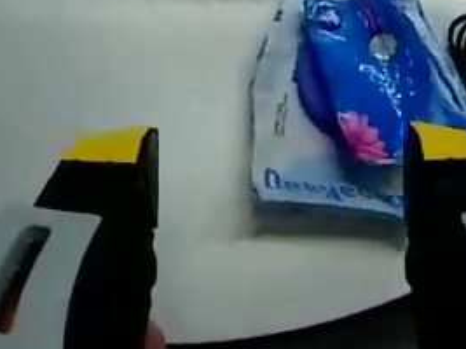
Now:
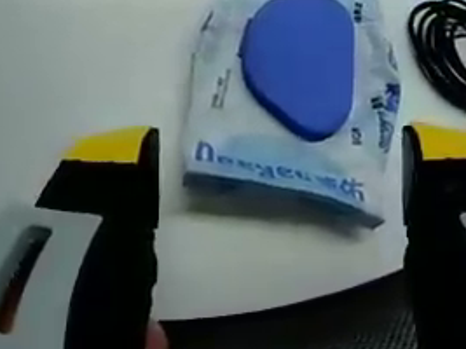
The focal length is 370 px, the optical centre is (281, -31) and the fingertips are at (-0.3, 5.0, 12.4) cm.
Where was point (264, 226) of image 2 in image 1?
[328, 244]
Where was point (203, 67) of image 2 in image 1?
[262, 94]
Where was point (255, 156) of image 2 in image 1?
[319, 178]
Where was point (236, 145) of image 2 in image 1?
[300, 170]
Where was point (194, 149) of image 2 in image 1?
[262, 176]
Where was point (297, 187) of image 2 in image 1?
[361, 206]
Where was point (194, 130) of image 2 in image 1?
[259, 157]
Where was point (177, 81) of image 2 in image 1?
[235, 108]
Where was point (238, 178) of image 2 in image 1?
[305, 202]
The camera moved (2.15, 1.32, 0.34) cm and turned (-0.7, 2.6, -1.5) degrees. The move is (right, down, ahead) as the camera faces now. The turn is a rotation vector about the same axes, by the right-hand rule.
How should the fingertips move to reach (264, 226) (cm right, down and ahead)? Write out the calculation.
In image 1: (328, 244)
Lens distortion: too large to triangulate
Estimated depth ~ 14.7 cm
Right of the camera ~ -0.8 cm
Down from the camera ~ 12.5 cm
Offset = (right, down, depth) - fingertips = (-0.8, 12.5, 14.7) - (-0.3, 5.0, 12.4) = (-0.5, 7.5, 2.3) cm
Would the fingertips close on that exact spot? no
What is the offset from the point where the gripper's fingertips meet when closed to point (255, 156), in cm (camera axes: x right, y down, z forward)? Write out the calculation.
In image 1: (319, 178)
Lens distortion: too large to triangulate
Estimated depth ~ 16.3 cm
Right of the camera ~ -1.3 cm
Down from the camera ~ 9.1 cm
Offset = (right, down, depth) - fingertips = (-1.3, 9.1, 16.3) - (-0.3, 5.0, 12.4) = (-1.0, 4.1, 3.9) cm
Would the fingertips close on that exact spot? no
